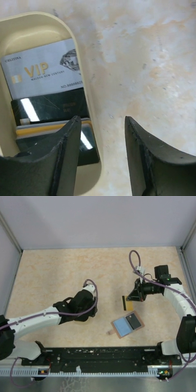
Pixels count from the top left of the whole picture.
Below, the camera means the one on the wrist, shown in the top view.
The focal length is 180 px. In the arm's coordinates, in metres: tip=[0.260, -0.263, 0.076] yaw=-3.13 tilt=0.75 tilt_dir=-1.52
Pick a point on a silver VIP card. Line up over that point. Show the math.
Silver VIP card: at (42, 73)
Where the gripper would land: (104, 107)
Error right in the image ≈ -0.069 m
Error up in the image ≈ 0.040 m
Image right, in the arm's axes = (cos(yaw), sin(yaw)) = (cos(-3.13), sin(-3.13)) = (-1.000, -0.012)
Image up, in the arm's axes = (-sin(yaw), cos(yaw)) = (0.012, -1.000)
Move = error right * image right + error up * image up = -0.069 * (-1.000, -0.012) + 0.040 * (0.012, -1.000) = (0.069, -0.039) m
New position = tip + move = (0.260, -0.263) + (0.069, -0.039) = (0.329, -0.302) m
Distance to move = sqrt(0.069^2 + (-0.039)^2) = 0.079 m
Already lined up (within 0.02 m)? 0.079 >= 0.02, so no
